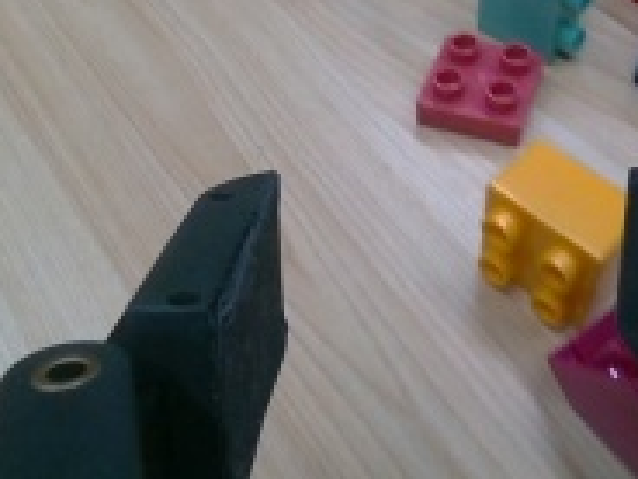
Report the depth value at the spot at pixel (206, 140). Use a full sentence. The distance between the lens and the spot at pixel (206, 140) is 23.0 centimeters.
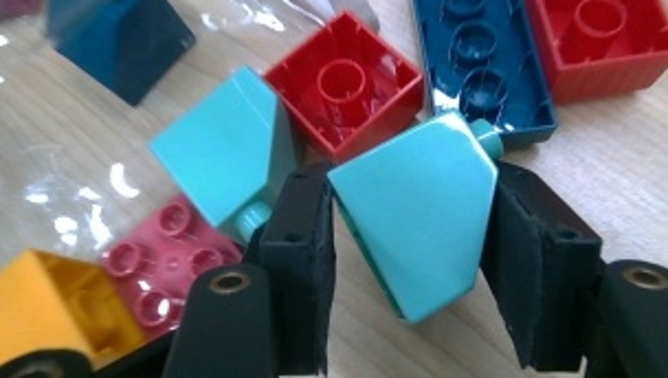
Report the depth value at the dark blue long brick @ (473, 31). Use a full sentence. The distance between the lens and the dark blue long brick @ (473, 31) is 13.4 centimeters.
